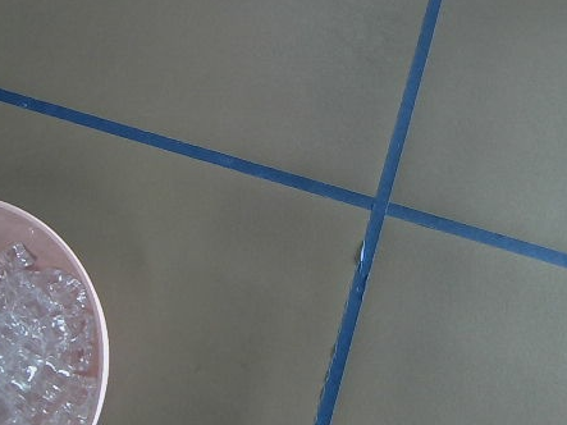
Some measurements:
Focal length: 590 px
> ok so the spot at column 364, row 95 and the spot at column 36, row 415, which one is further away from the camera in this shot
The spot at column 364, row 95 is deeper.
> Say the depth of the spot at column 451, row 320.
The spot at column 451, row 320 sits about 43.1 centimetres away.
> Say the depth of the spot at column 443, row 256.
Somewhere near 44.0 centimetres.
